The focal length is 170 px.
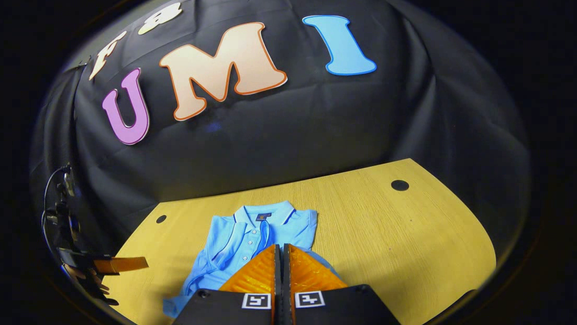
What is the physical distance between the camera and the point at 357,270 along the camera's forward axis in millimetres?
216

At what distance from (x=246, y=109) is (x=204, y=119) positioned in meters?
0.13

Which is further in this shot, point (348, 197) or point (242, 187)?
point (242, 187)

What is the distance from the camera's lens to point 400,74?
402 mm

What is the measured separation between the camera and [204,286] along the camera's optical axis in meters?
0.21

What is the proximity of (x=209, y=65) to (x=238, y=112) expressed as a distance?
0.632ft

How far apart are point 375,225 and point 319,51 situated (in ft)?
1.74

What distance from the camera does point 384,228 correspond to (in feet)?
0.94

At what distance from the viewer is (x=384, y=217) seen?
316 millimetres

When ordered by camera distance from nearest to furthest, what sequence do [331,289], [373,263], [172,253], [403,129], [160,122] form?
[331,289] → [373,263] → [172,253] → [160,122] → [403,129]

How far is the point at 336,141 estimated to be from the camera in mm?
493

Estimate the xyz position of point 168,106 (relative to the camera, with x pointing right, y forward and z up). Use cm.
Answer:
(-35.9, 38.7, 20.5)

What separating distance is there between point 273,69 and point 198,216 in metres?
0.55

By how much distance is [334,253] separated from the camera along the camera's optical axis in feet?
0.87

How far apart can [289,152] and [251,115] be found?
0.17m

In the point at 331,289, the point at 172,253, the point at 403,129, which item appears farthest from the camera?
the point at 403,129

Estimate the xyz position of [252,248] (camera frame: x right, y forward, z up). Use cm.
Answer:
(-7.5, 30.3, -20.5)

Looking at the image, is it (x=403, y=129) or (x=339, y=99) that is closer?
(x=339, y=99)

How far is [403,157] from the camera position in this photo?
0.54 metres

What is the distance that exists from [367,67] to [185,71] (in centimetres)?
54.3

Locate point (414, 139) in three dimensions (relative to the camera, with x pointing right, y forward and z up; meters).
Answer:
(0.493, 0.513, 0.112)

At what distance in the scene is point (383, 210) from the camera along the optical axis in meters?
0.34

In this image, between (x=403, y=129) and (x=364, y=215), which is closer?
(x=364, y=215)
